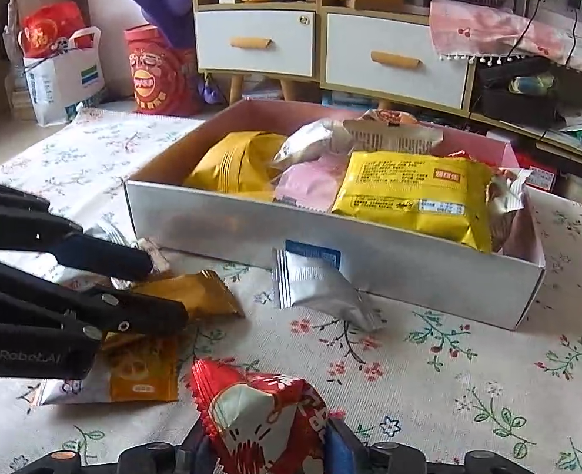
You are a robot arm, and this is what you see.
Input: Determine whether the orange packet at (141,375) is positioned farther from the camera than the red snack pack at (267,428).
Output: Yep
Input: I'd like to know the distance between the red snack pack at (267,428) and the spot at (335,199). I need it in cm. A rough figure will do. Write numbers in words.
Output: Seventeen centimetres
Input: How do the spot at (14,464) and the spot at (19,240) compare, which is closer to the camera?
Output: The spot at (14,464)
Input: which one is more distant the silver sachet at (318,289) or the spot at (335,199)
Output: The spot at (335,199)
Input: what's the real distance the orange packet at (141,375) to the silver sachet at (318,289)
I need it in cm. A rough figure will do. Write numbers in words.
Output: Nine centimetres
